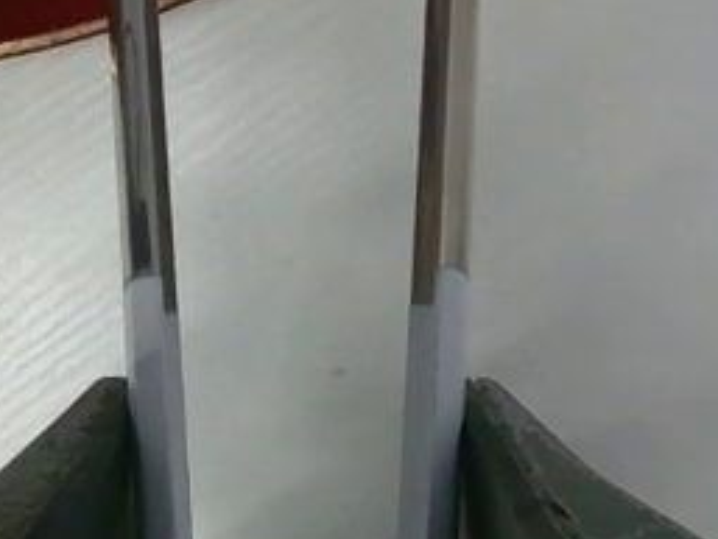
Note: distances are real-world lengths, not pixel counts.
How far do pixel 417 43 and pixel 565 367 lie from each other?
0.252 feet

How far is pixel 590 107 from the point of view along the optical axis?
0.787 ft

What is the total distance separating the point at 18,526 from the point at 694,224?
18.6cm

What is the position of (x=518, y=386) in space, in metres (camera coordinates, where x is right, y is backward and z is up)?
(0.034, -0.258, -0.025)

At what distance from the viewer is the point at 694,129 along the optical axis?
24.4 cm

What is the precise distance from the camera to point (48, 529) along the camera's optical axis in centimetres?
9.4

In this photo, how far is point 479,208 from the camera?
0.24 m

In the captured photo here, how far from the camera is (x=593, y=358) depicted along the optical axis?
25.8 cm

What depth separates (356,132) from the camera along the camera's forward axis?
234 millimetres

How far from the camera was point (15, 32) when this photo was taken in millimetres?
197

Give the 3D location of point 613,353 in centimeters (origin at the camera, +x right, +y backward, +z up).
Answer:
(5.4, -25.8, -1.8)

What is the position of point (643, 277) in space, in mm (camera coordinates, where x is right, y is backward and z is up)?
(59, -254, -2)

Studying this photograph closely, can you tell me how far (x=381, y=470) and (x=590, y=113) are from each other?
0.09m

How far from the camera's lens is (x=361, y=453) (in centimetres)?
25.8

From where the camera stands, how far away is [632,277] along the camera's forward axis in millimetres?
253

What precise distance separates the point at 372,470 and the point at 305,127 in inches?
3.01

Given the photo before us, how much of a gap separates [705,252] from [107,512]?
183 millimetres

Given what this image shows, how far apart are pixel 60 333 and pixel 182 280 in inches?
1.06
